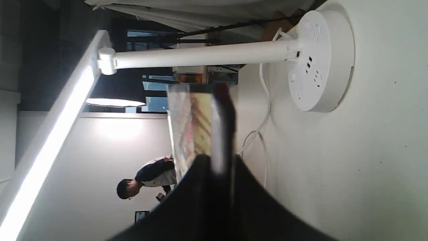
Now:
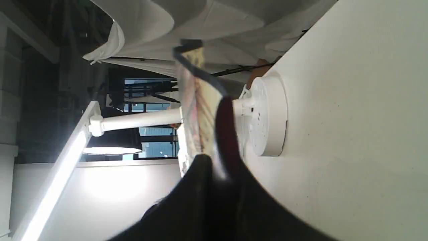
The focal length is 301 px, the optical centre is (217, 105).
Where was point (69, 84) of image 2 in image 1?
[71, 32]
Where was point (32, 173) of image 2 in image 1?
[36, 121]
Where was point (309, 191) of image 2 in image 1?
[384, 157]
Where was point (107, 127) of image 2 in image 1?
[119, 64]
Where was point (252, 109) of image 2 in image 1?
[298, 53]
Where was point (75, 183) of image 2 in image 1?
[78, 133]
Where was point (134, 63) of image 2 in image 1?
[139, 11]
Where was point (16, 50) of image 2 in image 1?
out of view
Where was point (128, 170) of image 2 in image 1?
[131, 123]
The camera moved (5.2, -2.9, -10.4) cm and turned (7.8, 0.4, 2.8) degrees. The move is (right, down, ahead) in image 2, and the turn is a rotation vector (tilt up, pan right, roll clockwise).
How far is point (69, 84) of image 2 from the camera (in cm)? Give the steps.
In image 1: (71, 32)
Lens distortion: small
Without the rotation = (71, 32) rotated by (-7.8, -0.4, -2.8) degrees = (69, 81)
Parallax in y = 81 - 84 = -3 px, too small to triangulate
Depth by eye: about 543.4 cm
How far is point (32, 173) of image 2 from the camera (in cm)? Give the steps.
In image 1: (36, 121)
Lens distortion: small
Without the rotation = (36, 121) rotated by (-7.8, -0.4, -2.8) degrees = (32, 172)
Parallax in y = 172 - 173 = -1 px, too small to triangulate
Depth by eye: about 442.3 cm
